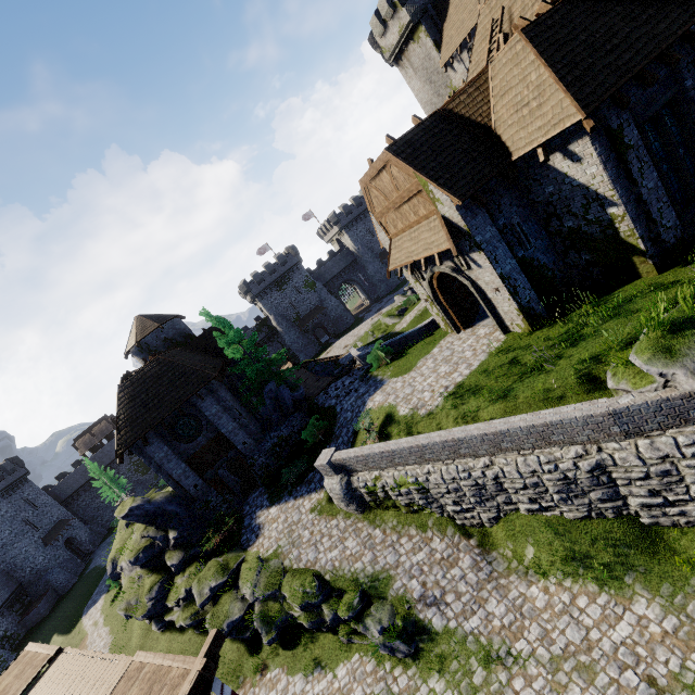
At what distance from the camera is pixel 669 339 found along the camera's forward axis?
8.39m

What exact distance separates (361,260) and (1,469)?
61249mm

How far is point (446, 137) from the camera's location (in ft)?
43.8

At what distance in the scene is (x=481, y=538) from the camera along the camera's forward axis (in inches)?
509

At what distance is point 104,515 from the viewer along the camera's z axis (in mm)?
56250

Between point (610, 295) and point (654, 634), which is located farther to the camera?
point (610, 295)

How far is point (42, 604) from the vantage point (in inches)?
1566

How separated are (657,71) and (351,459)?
17642 mm

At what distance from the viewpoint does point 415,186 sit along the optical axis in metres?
13.4

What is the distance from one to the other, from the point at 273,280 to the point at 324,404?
39803 millimetres

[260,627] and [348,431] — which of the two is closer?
[260,627]

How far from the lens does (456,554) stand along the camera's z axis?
12.9m

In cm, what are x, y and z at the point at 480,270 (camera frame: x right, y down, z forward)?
(527, -303, 1377)

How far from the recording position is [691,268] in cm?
1102

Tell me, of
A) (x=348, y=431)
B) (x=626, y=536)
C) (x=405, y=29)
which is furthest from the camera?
(x=405, y=29)

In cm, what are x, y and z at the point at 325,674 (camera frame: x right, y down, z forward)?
(-82, 1201, 1274)

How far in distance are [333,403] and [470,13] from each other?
35.7 meters

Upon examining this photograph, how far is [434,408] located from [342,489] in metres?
5.78

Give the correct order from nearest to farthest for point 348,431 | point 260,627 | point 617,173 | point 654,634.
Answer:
point 654,634 → point 617,173 → point 260,627 → point 348,431

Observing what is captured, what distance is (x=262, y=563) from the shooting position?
55.2 feet

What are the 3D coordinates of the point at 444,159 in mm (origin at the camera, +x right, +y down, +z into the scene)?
(3625, -7027, 12961)

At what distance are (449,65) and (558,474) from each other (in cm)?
4066

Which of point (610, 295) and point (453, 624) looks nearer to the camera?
point (453, 624)
